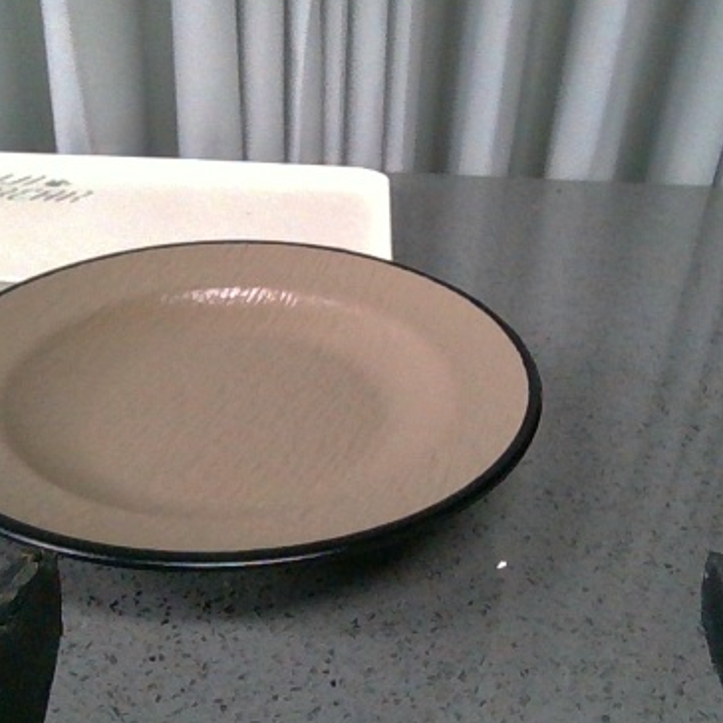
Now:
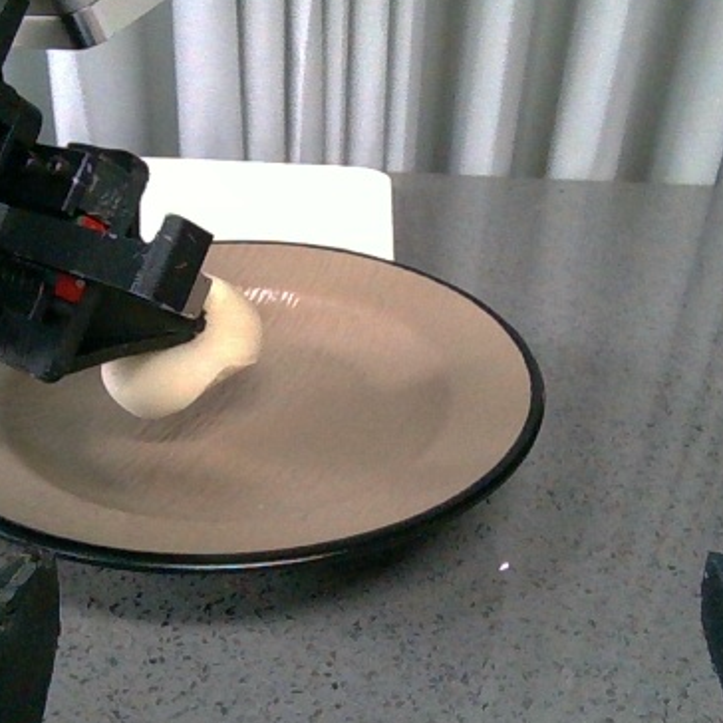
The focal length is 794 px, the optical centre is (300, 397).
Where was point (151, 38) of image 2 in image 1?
[150, 39]
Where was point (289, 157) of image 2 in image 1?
[287, 158]
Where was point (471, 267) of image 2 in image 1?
[469, 267]
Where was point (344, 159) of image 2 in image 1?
[343, 160]
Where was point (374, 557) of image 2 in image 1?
[372, 555]
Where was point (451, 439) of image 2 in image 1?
[449, 438]
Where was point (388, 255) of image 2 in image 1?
[386, 255]
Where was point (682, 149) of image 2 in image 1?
[680, 149]
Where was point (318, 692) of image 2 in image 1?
[317, 689]
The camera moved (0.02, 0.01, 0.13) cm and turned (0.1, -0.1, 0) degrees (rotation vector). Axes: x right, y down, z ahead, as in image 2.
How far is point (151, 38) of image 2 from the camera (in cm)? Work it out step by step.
In image 1: (150, 39)
Lens distortion: small
With the camera's turn undone = (150, 39) rotated by (-0.1, 0.1, 0) degrees = (152, 41)
Disparity in y = 41 − 38 = 3 px, too small to triangulate
Depth ≈ 68.7 cm
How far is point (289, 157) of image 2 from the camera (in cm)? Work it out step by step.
In image 1: (287, 158)
Lens distortion: small
With the camera's turn undone = (287, 158) rotated by (-0.1, 0.1, 0) degrees = (288, 160)
Disparity in y = 160 − 157 = 3 px, too small to triangulate
Depth ≈ 71.4 cm
